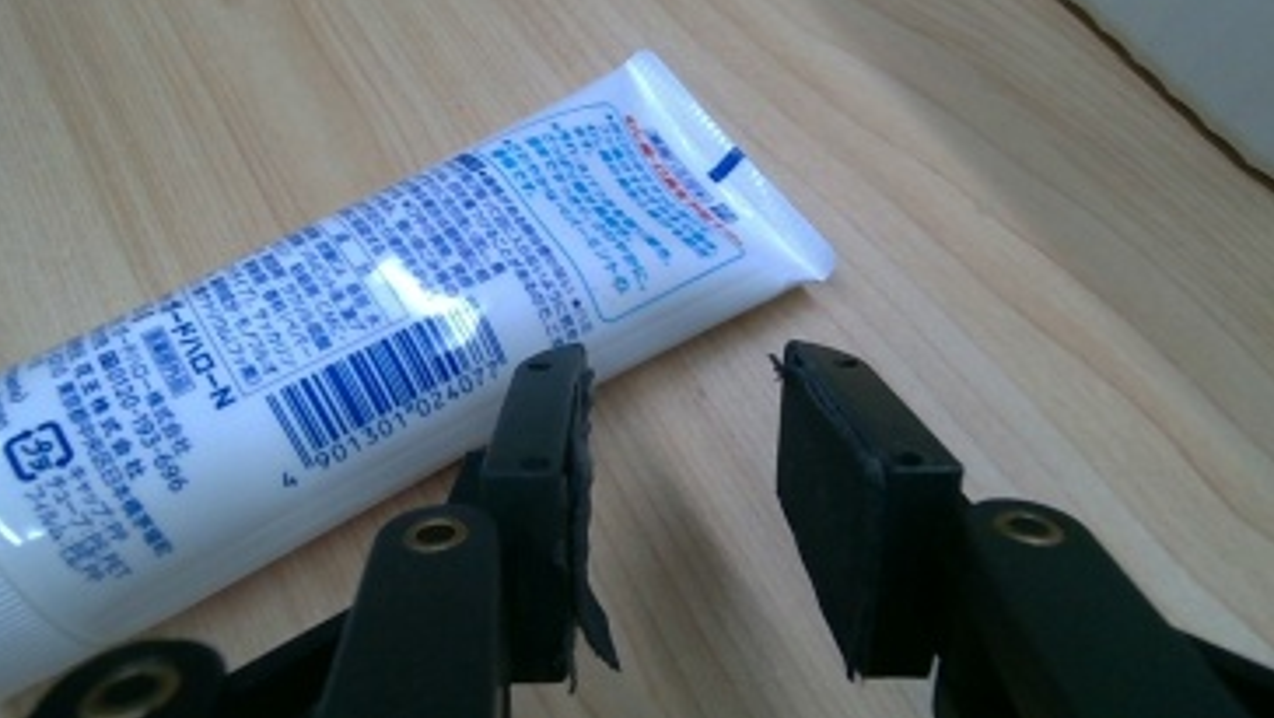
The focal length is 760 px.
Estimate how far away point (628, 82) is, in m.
0.151
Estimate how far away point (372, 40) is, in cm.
16.9
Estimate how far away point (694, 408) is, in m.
0.138
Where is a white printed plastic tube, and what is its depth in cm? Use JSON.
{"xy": [141, 464], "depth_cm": 10.6}
